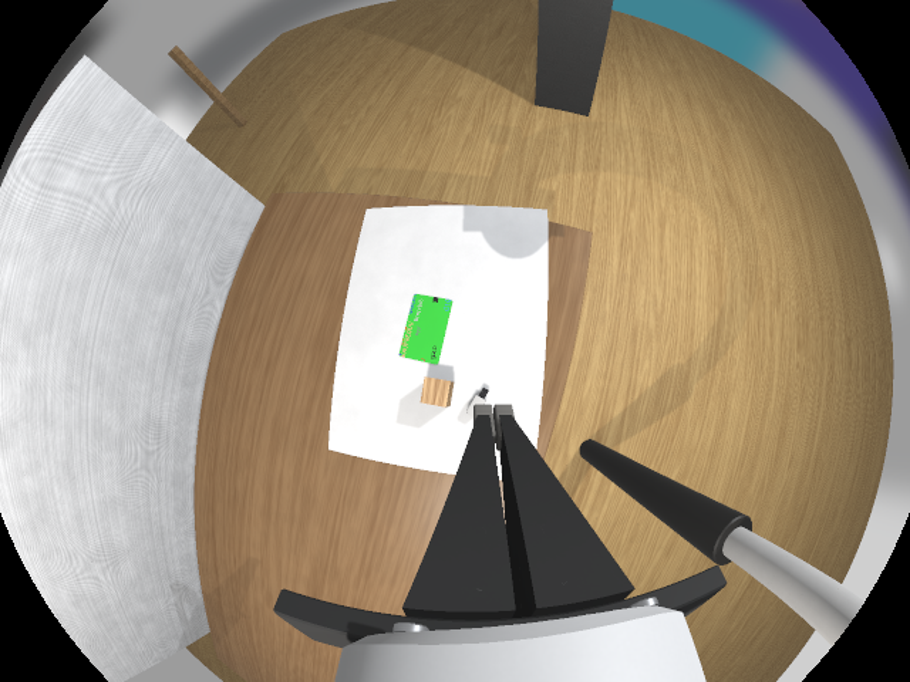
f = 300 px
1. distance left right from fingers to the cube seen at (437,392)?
left by 4.3 cm
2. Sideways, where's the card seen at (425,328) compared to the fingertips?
left by 6.2 cm
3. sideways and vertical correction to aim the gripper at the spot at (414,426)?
left by 7.4 cm, down by 16.9 cm
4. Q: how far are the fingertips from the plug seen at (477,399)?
roughly 24.3 cm
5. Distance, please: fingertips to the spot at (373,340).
roughly 31.1 cm
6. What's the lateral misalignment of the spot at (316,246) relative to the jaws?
left by 25.4 cm
